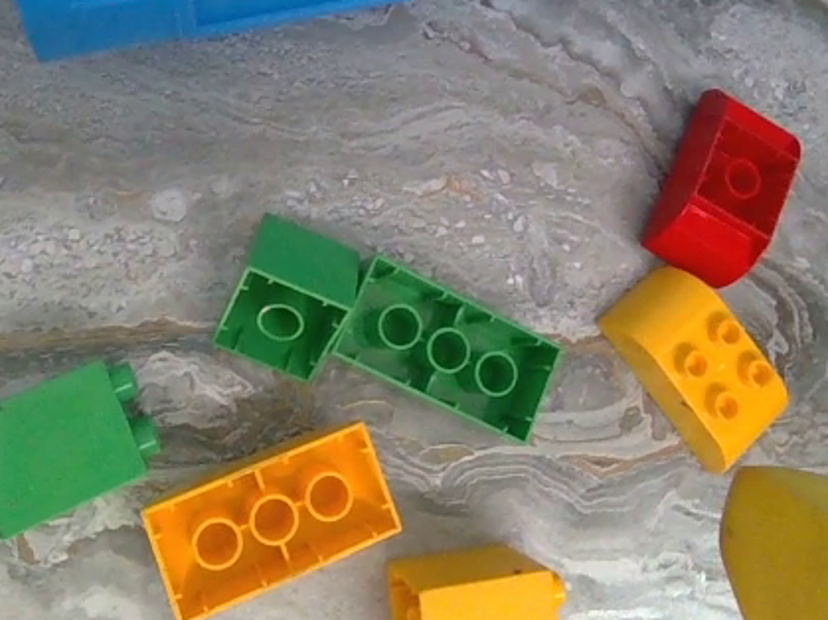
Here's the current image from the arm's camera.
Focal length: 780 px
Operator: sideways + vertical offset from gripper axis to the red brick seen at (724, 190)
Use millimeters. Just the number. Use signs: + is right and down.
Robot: (129, 27)
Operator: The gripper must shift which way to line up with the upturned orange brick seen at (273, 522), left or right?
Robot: left
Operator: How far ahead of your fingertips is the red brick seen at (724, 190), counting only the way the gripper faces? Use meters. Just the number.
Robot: 0.165
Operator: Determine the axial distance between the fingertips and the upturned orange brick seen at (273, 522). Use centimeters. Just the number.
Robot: 8.7
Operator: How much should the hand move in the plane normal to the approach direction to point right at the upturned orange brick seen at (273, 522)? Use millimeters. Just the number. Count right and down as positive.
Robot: (-15, 93)
